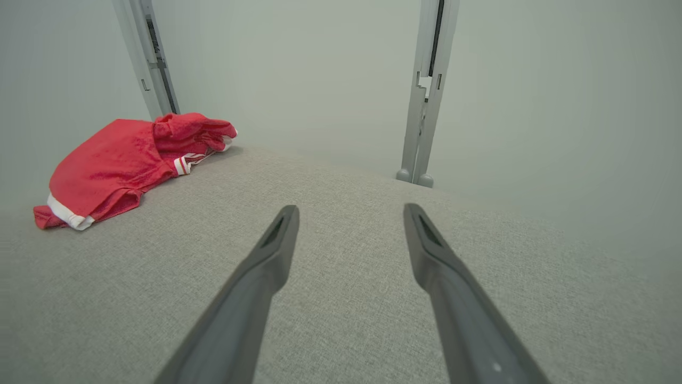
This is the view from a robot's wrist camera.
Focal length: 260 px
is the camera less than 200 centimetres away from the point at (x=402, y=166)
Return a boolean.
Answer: True
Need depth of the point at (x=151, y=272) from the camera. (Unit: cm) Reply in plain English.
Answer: The depth of the point at (x=151, y=272) is 26 centimetres.
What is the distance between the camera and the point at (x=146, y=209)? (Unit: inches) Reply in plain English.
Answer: From the lens, the point at (x=146, y=209) is about 14 inches away.
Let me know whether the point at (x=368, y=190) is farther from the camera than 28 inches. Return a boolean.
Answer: False
